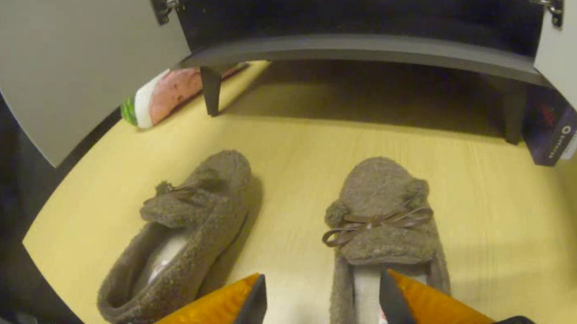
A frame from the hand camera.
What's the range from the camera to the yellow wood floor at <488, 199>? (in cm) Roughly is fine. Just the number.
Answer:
23
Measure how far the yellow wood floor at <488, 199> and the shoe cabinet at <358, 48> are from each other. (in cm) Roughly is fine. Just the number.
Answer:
24
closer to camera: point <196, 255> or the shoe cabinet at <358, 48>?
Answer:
point <196, 255>
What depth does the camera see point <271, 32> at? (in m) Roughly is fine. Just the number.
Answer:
0.37
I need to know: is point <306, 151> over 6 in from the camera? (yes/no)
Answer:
yes
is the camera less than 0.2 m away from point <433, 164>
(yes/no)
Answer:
no
